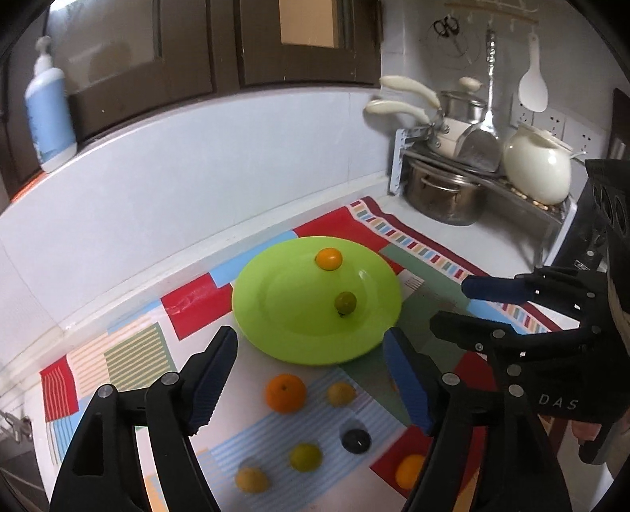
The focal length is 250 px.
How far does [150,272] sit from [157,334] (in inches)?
3.45

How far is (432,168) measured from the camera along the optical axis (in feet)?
1.36

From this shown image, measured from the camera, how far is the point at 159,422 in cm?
4.8

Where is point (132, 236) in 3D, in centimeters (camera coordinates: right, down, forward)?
(-23.6, -2.8, 25.5)

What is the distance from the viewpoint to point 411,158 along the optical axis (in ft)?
1.51

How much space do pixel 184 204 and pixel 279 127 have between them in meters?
0.17

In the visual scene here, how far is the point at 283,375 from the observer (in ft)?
0.69

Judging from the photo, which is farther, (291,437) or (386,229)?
(386,229)

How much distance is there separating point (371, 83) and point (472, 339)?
0.57 metres

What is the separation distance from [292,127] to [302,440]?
1.315 ft

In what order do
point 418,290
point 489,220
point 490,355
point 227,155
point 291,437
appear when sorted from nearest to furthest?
point 490,355 → point 291,437 → point 227,155 → point 418,290 → point 489,220

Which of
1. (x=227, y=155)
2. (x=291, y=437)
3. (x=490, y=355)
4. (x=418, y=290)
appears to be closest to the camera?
(x=490, y=355)

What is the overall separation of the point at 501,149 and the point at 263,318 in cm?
50.1

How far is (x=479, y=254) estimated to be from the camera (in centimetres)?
39.0

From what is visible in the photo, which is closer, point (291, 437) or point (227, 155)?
point (291, 437)

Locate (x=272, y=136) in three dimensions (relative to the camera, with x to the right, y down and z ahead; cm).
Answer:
(-6.1, -17.5, 32.5)

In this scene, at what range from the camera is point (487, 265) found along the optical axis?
365 millimetres

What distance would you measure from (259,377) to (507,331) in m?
0.23

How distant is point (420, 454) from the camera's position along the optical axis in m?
0.16

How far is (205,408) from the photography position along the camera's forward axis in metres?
0.07

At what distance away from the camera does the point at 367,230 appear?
44.1cm

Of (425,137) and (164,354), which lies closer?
(164,354)

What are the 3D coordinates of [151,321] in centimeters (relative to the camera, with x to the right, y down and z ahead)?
(-22.9, 8.9, 28.1)
